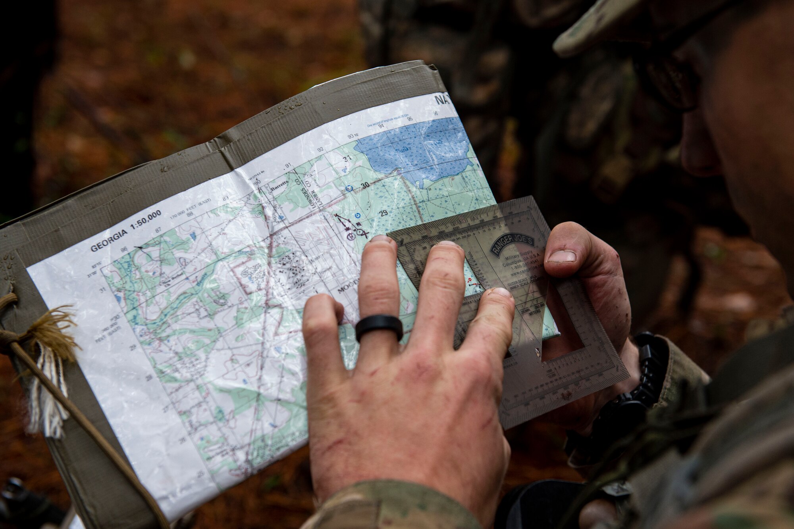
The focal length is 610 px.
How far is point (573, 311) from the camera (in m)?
0.393
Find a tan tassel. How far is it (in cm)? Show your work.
Location: (52, 368)
Endpoints: (46, 436), (52, 309)
Size in the image = √((52 - 46)² + (436 - 309)²) = 127 px
Real size ≈ 7.0 cm
Distance from the camera = focal length · real size / size in the image = 610 · 7.0 / 127 = 33.6 cm
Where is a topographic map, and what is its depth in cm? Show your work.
Location: (254, 287)
Endpoints: (114, 427), (444, 97)
Size in the image = √((444 - 114)² + (427 - 97)²) = 467 px
Real size ≈ 27.6 cm
Distance from the camera = focal length · real size / size in the image = 610 · 27.6 / 467 = 36.1 cm
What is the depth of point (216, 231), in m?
0.371
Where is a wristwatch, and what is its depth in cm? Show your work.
Location: (624, 403)
Endpoints: (581, 464), (667, 346)
Size in the image = √((667 - 581)² + (464 - 346)²) = 146 px
Real size ≈ 9.9 cm
Distance from the camera = focal length · real size / size in the image = 610 · 9.9 / 146 = 41.4 cm
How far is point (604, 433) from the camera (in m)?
0.414
